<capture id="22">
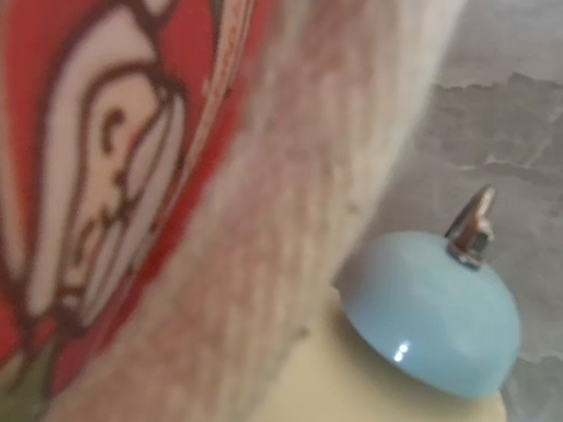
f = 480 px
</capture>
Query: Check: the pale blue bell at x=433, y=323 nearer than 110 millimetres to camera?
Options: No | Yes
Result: Yes
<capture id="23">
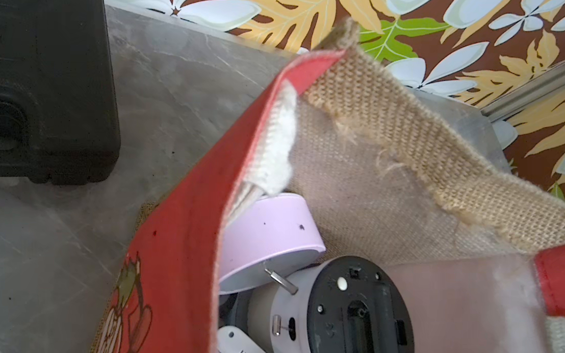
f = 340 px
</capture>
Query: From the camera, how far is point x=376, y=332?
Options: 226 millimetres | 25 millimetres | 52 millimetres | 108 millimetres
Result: 226 millimetres
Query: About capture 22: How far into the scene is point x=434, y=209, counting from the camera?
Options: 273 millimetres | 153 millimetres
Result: 153 millimetres
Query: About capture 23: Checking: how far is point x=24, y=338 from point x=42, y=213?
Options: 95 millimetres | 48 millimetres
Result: 95 millimetres
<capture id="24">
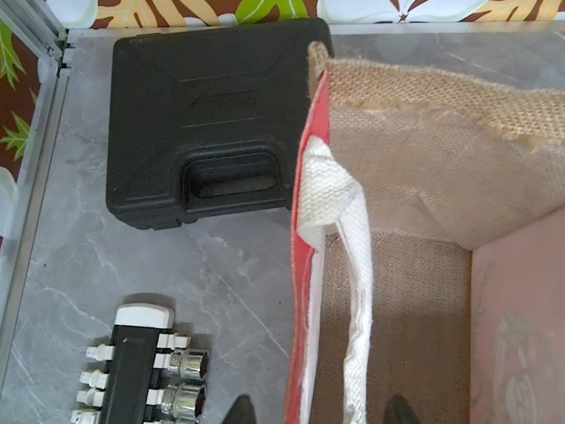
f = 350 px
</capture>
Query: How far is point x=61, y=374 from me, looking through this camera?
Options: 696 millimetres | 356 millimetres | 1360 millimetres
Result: 356 millimetres
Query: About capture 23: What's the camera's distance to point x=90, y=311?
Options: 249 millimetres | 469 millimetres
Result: 249 millimetres
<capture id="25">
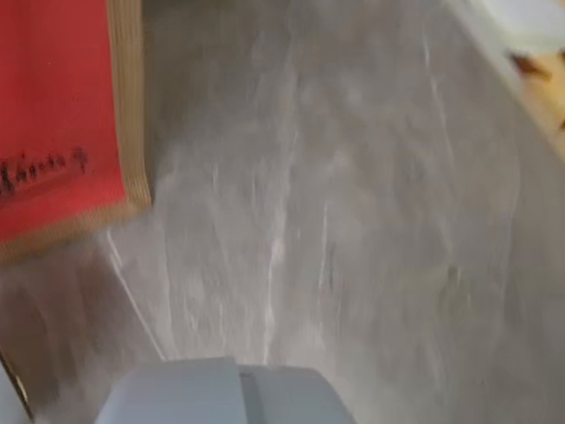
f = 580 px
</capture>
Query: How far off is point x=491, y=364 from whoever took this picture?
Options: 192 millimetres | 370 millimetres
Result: 370 millimetres
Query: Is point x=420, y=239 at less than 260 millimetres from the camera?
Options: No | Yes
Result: No
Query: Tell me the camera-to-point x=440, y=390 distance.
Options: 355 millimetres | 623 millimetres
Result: 355 millimetres
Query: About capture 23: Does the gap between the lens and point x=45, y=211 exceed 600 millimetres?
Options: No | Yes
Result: No
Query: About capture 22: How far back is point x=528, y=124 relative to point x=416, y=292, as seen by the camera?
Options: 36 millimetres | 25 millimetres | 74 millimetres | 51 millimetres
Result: 74 millimetres
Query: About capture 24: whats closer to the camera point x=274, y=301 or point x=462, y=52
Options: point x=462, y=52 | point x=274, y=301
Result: point x=274, y=301
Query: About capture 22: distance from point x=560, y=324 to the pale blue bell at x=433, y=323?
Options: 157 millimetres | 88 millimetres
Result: 88 millimetres
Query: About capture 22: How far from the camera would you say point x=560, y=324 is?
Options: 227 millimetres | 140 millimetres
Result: 140 millimetres
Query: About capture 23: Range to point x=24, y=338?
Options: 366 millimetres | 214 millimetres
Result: 214 millimetres
